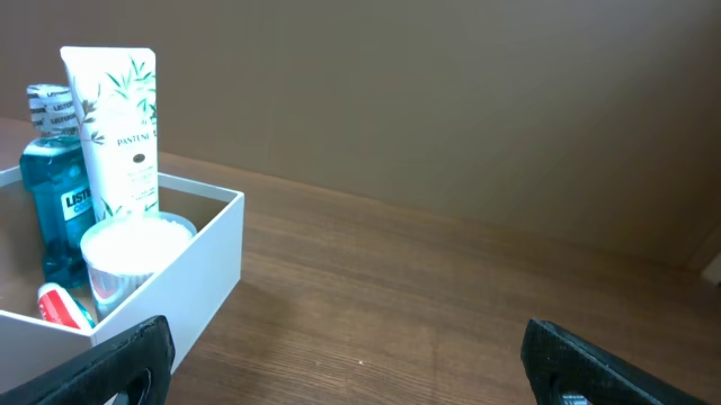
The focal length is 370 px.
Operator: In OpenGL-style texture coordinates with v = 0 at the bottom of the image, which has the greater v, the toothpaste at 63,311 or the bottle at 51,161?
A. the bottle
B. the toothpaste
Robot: A. the bottle
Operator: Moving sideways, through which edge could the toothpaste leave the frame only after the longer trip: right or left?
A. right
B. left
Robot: A. right
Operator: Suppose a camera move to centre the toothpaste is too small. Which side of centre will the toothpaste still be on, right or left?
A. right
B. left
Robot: B. left
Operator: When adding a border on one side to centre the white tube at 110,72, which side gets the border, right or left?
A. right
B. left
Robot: B. left
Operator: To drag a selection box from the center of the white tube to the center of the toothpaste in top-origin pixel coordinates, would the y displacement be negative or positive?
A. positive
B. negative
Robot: A. positive
